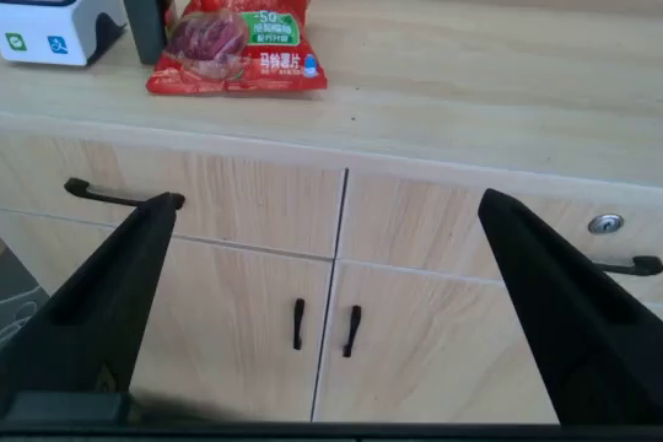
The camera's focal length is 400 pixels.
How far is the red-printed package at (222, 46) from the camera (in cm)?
39.2
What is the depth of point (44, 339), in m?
0.071
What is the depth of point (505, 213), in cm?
10.9
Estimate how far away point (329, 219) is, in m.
0.413
